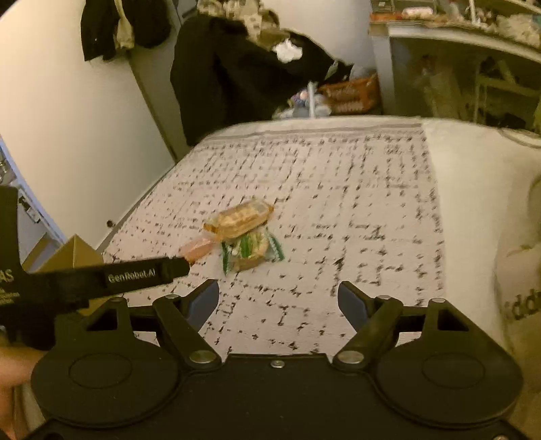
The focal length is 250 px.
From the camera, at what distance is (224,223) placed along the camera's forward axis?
0.334m

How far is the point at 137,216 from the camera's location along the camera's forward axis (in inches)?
19.38

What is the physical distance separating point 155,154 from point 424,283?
1.711 meters

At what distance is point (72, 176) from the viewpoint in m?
1.015

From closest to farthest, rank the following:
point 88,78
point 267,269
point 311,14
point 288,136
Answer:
point 267,269 < point 288,136 < point 311,14 < point 88,78

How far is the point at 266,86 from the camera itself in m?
0.634

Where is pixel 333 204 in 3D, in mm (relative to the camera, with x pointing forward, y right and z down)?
(348, 78, -26)

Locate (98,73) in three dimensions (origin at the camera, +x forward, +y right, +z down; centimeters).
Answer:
(100.3, -104.6, -87.1)

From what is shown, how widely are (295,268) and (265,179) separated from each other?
0.700ft

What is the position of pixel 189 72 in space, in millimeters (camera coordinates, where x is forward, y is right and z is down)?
(594, -249, -424)

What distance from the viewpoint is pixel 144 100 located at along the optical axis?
135.5cm

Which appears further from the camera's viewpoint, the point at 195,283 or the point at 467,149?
the point at 467,149

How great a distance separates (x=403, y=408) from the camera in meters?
0.036

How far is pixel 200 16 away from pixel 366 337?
80.8cm

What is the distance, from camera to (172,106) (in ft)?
4.408

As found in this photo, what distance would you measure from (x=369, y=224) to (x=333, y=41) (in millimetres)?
874

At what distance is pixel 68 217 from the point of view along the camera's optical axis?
1016 mm

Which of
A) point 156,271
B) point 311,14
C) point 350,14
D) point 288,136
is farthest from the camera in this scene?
point 311,14

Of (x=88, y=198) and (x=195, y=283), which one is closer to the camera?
(x=195, y=283)

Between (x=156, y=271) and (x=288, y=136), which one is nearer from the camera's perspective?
(x=156, y=271)

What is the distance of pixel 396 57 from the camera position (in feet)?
2.179

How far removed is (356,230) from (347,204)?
54 mm

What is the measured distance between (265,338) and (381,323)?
189mm
